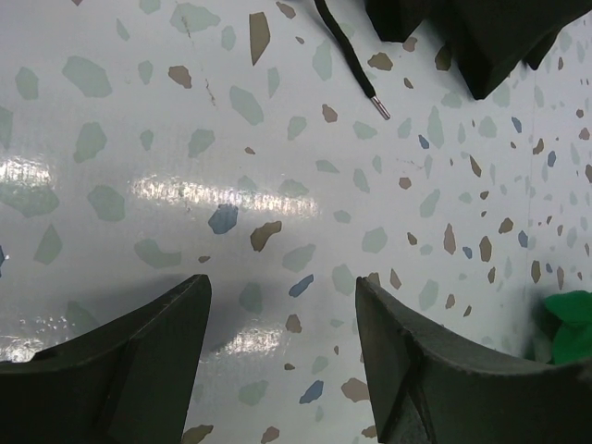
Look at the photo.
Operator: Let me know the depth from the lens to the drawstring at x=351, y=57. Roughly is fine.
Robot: 0.20 meters.
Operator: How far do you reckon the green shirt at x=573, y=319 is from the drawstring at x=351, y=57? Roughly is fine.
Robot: 0.25 meters.
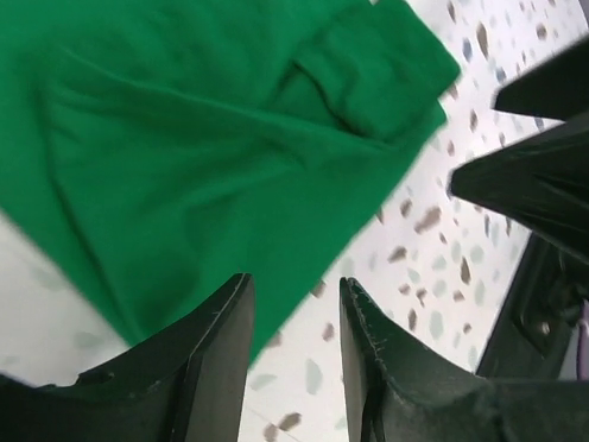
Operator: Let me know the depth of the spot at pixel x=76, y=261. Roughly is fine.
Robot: 0.18 meters.
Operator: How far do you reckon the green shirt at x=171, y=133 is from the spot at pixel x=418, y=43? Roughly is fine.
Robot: 0.14 meters.
